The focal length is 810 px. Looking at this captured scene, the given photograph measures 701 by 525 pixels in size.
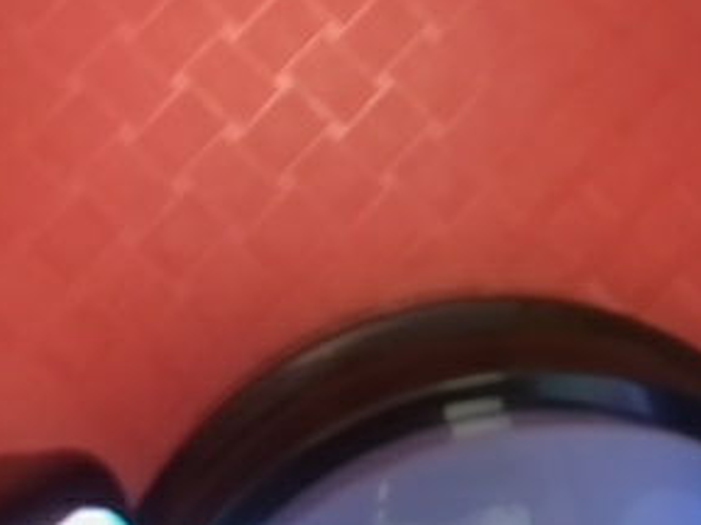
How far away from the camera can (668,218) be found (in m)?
0.099

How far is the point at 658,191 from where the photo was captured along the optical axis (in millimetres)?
99

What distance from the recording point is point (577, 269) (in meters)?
0.099

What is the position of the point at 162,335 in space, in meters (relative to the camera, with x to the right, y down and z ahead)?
(-0.022, 0.009, 0.099)

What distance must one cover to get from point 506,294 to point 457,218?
0.011 m

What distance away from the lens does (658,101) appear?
0.323 feet

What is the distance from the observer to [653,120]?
3.88 inches

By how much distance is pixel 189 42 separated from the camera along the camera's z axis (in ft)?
0.318

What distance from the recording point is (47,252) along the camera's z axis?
0.098 metres

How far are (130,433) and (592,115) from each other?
0.224ft

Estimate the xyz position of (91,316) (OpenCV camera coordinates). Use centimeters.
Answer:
(-3.0, 0.6, 9.9)

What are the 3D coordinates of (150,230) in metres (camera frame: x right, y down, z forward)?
(-0.024, -0.004, 0.098)

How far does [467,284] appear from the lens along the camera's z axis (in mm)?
99

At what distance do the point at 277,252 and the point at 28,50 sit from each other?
0.123 feet

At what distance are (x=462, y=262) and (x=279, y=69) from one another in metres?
0.032

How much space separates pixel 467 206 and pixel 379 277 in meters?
0.014

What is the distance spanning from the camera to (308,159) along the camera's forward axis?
3.86 inches
